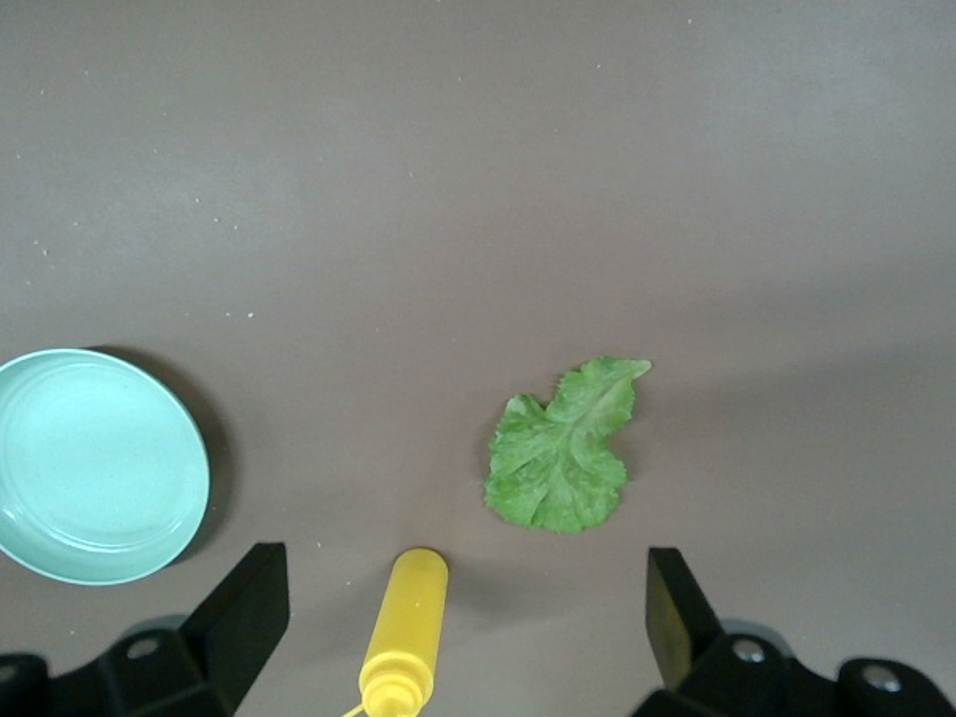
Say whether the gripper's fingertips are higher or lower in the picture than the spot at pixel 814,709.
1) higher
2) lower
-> 1
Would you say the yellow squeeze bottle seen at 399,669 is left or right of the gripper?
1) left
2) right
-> 1
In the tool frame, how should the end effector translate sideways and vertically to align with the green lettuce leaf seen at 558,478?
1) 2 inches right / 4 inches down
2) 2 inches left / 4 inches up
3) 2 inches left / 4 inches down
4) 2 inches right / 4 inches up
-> 1
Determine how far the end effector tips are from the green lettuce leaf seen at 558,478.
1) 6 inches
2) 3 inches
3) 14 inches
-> 3
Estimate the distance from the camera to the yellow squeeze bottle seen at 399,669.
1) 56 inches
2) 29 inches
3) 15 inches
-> 3
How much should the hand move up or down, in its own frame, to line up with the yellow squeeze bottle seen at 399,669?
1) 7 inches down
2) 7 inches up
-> 1
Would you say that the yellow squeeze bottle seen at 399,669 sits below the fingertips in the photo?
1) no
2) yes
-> 2
